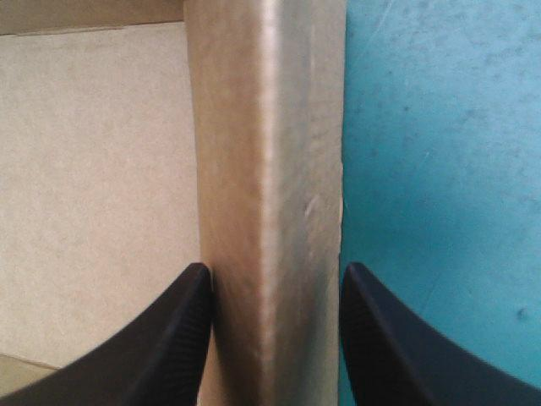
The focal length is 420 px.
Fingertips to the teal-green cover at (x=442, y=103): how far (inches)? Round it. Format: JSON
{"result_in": 4}
